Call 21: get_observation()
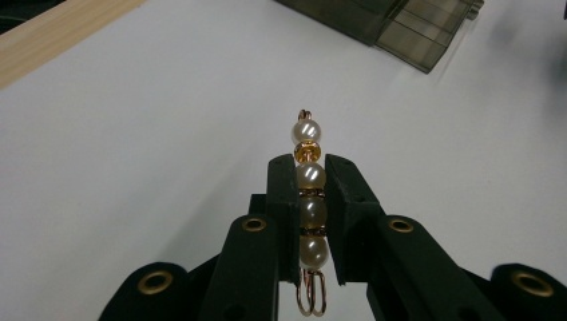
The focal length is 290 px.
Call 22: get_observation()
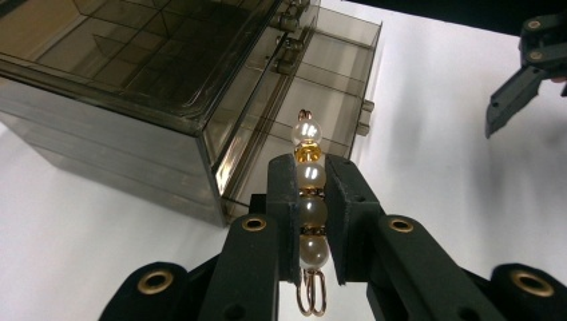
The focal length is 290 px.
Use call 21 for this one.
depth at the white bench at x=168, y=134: 230 mm
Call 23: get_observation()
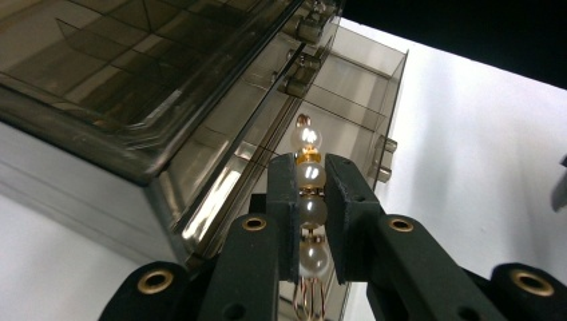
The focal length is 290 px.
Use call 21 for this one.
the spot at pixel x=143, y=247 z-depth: 189 mm
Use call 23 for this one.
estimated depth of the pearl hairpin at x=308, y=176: 100 mm
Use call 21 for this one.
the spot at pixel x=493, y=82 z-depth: 289 mm
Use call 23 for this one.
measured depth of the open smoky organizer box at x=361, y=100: 237 mm
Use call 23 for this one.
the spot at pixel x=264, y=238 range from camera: 67 mm
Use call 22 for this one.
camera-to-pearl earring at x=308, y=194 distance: 98 mm
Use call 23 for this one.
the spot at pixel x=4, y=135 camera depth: 72 mm
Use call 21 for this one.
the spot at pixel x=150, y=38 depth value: 281 mm
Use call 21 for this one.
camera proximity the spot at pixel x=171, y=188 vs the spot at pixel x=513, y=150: the spot at pixel x=171, y=188
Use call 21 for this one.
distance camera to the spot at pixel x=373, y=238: 73 mm
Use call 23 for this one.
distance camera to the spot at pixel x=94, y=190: 76 mm
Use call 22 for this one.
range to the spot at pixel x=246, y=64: 135 mm
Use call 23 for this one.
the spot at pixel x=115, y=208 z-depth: 82 mm
